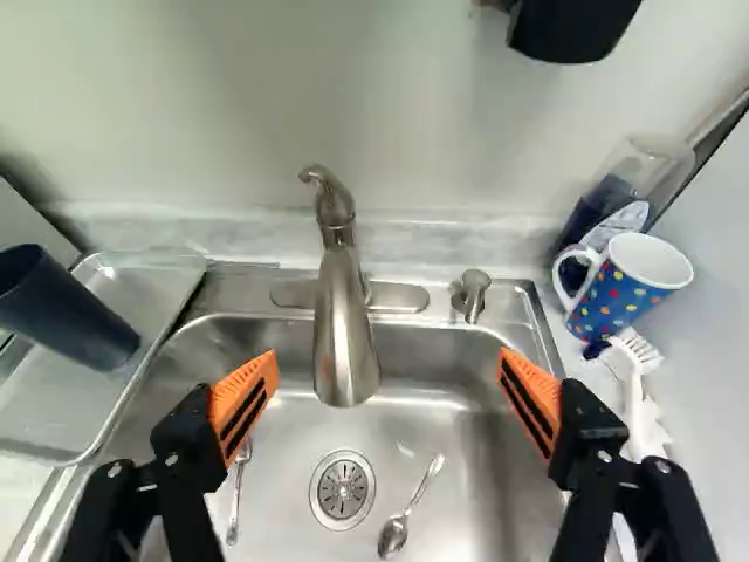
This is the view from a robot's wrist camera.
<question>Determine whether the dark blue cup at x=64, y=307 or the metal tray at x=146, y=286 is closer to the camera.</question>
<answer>The dark blue cup.</answer>
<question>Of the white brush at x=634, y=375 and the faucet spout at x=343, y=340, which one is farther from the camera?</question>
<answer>The white brush.</answer>
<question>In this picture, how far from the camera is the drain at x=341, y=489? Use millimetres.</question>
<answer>478 millimetres.</answer>
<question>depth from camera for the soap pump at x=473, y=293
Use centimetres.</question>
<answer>41.8 centimetres.</answer>
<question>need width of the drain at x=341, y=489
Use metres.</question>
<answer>0.115 metres.</answer>
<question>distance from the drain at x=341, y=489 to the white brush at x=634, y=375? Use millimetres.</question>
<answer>472 millimetres.</answer>
